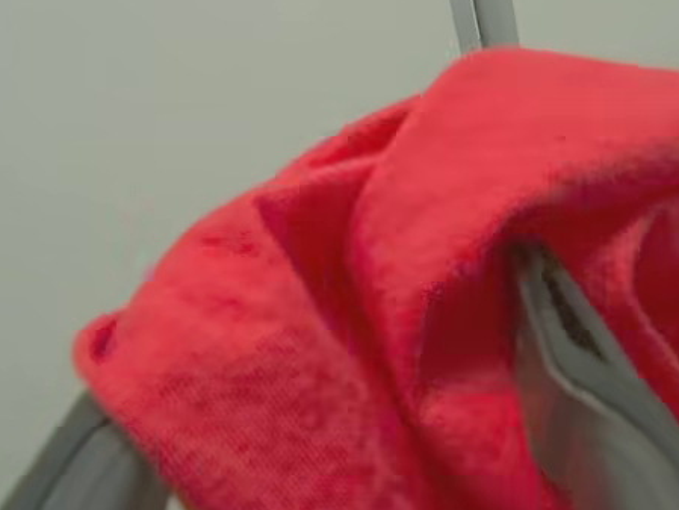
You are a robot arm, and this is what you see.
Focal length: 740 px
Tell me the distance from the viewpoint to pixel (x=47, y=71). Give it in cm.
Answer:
about 52.0 cm
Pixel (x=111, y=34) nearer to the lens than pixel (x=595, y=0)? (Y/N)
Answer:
Y
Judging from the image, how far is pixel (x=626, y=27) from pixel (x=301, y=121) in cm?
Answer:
about 47.2 cm
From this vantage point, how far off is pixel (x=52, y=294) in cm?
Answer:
about 55.1 cm
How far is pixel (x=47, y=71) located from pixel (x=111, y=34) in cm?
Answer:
about 5.5 cm
